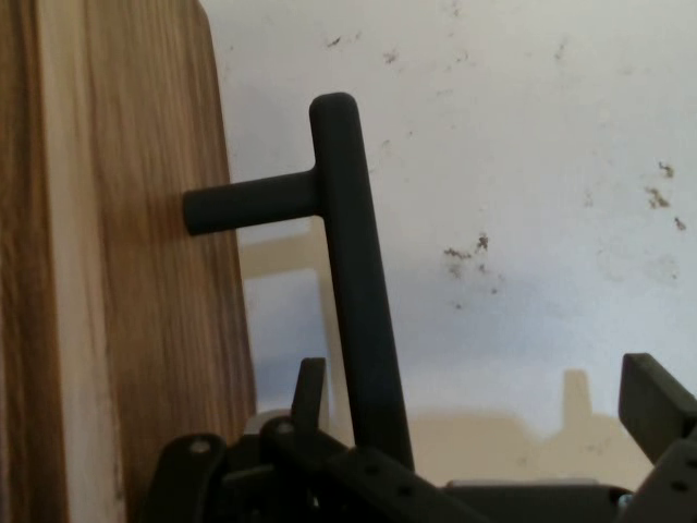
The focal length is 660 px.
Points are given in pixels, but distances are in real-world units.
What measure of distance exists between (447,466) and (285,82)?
0.164 meters

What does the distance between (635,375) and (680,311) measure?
0.284 feet

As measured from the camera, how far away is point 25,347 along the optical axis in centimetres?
12.4

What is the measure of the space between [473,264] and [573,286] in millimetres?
36

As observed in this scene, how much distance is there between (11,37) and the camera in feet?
0.439

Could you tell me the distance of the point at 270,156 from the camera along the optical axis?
26.9cm

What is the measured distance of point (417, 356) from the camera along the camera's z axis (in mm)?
244

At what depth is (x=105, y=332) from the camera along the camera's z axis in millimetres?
130

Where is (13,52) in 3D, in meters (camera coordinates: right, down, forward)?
(-0.067, -0.042, 0.133)

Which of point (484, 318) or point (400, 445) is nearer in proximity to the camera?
point (400, 445)

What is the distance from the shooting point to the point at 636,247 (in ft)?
0.784

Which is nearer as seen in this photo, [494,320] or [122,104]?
[122,104]

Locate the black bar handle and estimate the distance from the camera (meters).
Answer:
(351,274), 0.184 meters

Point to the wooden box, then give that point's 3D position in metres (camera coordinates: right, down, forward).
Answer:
(120,274), at (-0.048, 0.003, 0.140)

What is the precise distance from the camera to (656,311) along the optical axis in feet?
0.768

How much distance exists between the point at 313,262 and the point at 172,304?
98 millimetres

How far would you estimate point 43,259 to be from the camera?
0.128 metres

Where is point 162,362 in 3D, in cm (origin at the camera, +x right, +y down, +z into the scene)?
(-4.3, 2.4, 15.4)

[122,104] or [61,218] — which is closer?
[61,218]
